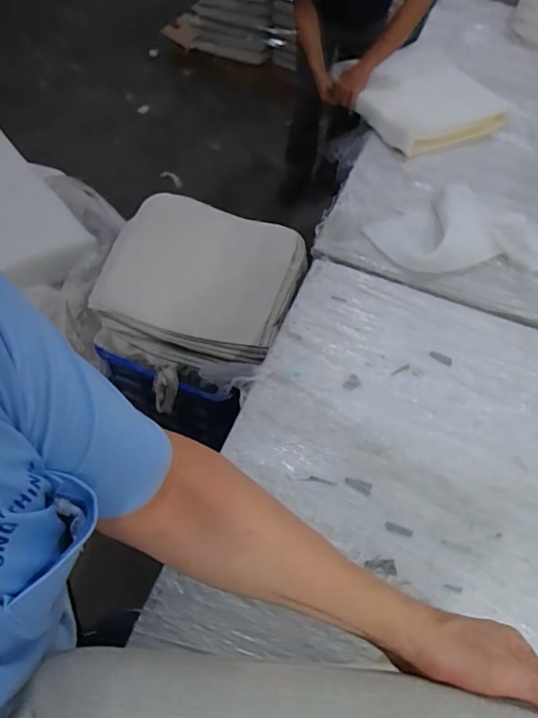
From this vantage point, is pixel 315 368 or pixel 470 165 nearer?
pixel 315 368

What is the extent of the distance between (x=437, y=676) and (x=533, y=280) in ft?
3.562

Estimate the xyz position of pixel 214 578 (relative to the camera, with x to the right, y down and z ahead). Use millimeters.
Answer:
(-45, 183, 390)

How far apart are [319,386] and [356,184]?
0.704 m

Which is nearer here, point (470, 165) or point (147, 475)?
point (147, 475)

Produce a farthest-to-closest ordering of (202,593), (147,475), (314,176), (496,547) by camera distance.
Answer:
(314,176) > (496,547) > (202,593) > (147,475)

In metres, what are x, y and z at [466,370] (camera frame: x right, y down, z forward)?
(0.438, 0.025, 1.035)

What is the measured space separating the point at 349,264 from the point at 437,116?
0.771 meters

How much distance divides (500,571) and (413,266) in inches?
28.02

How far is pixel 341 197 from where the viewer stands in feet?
4.414

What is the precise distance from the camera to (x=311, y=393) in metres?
0.973

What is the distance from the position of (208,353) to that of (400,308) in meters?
0.495

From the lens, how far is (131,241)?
1375 millimetres

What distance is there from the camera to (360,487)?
0.870 meters

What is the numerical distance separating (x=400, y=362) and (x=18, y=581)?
883 millimetres

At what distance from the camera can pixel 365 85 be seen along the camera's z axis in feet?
4.993

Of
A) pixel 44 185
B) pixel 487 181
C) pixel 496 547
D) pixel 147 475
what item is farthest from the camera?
pixel 44 185

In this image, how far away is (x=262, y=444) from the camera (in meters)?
0.904

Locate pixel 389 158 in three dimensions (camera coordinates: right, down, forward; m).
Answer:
(0.369, -0.612, 1.432)

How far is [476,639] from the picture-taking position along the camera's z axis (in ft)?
1.183

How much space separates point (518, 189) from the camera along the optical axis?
136.2 centimetres

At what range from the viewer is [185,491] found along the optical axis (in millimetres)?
373

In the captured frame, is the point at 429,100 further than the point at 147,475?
Yes
